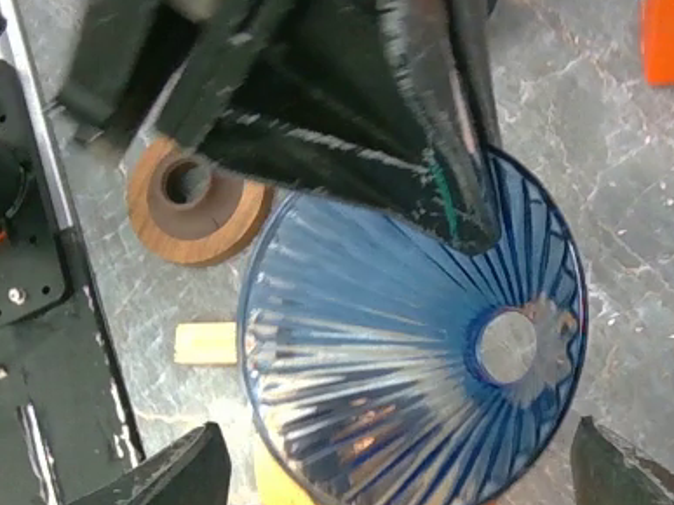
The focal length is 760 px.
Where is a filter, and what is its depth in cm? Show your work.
Pixel: (413, 343)
Edge pixels: (247, 387), (586, 308)
Size in pixels = √((586 - 247)² + (387 - 308)²) = 348 px
Actual size ≈ 9.1 cm
Distance = focal length · actual size / size in pixels = 760 · 9.1 / 348 = 19.9 cm
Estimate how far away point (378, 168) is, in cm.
17.7
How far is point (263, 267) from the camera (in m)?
0.203
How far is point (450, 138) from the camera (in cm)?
15.6
